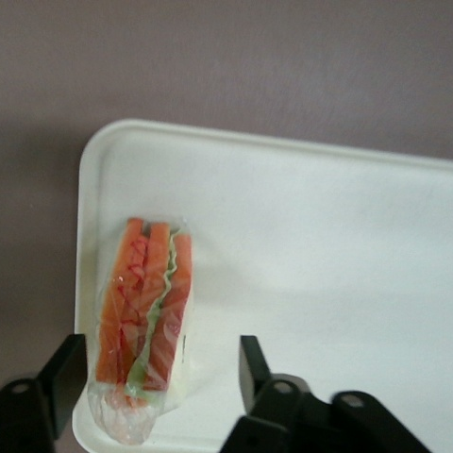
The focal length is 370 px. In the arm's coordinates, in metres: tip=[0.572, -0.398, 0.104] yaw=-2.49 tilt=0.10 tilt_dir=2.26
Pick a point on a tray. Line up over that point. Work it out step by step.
Tray: pixel (343, 255)
Going straight down, the gripper lands at: (166, 337)
Gap right in the picture ≈ 0.119 m
Gap up in the picture ≈ 0.009 m
Picture right, in the arm's axes = (cos(yaw), sin(yaw)) = (cos(-2.49), sin(-2.49)) = (-0.795, -0.606)
Picture up, in the arm's axes = (-sin(yaw), cos(yaw)) = (0.606, -0.795)
Move = gap right × picture right + gap up × picture up = 0.119 × (-0.795, -0.606) + 0.009 × (0.606, -0.795) = (-0.089, -0.079) m
Target = tip + move = (0.572, -0.398) + (-0.089, -0.079) = (0.483, -0.477) m
Distance to move = √((-0.089)² + (-0.079)²) = 0.119 m
Lined up to begin with (within 0.02 m)? 0.119 ≥ 0.02, so no
